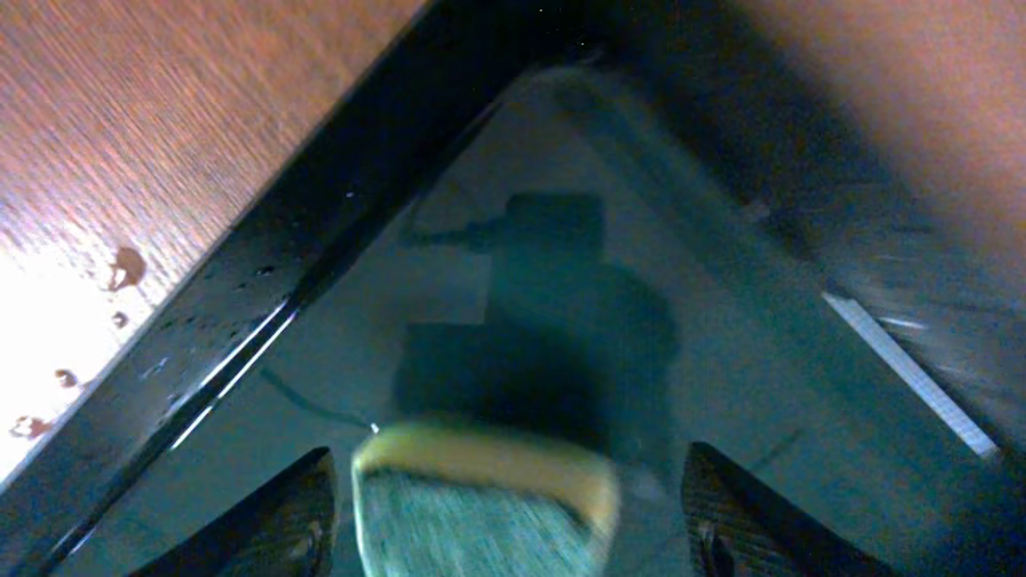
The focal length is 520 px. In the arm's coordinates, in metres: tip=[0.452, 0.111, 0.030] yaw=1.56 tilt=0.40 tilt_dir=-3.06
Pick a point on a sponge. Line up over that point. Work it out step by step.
Sponge: pixel (483, 505)
Going straight down, the gripper lands at: (516, 414)
Offset right in the picture ≈ -0.006 m
Offset up in the picture ≈ -0.015 m
Picture right, in the arm's axes = (cos(yaw), sin(yaw)) = (cos(1.56), sin(1.56)) = (0.011, 1.000)
Picture up, in the arm's axes = (-sin(yaw), cos(yaw)) = (-1.000, 0.011)
Move = offset right × picture right + offset up × picture up = -0.006 × (0.011, 1.000) + (-0.015) × (-1.000, 0.011) = (0.015, -0.006) m
Target = tip + move = (0.452, 0.111) + (0.015, -0.006) = (0.467, 0.105) m
Distance to move = √(0.015² + (-0.006)²) = 0.016 m
Already lined up (within 0.02 m)? 0.016 < 0.02, so yes
